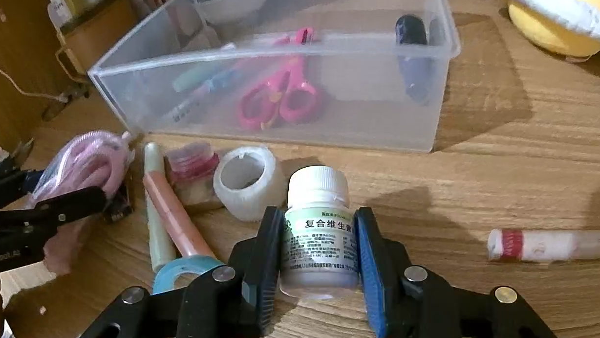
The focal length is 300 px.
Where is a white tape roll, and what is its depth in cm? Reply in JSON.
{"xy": [254, 168], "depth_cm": 17.3}
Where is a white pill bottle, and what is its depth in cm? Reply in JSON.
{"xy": [320, 258], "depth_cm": 9.5}
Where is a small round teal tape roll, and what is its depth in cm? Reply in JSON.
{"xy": [195, 265], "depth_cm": 12.2}
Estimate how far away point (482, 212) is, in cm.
14.0
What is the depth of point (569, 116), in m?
0.166
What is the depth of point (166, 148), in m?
0.225
